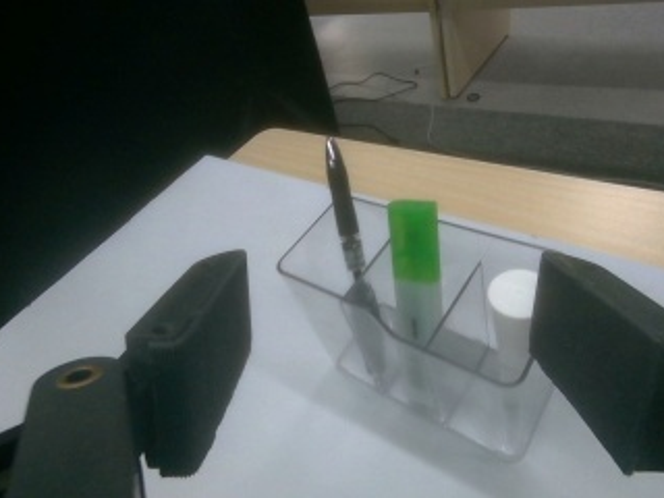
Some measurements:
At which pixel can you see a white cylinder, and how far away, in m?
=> (515, 306), 0.190 metres
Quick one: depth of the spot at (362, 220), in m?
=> The spot at (362, 220) sits about 0.253 metres away.
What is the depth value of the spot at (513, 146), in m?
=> 1.448 metres.
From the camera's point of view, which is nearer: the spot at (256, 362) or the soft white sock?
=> I don't see the soft white sock anywhere in the frame.
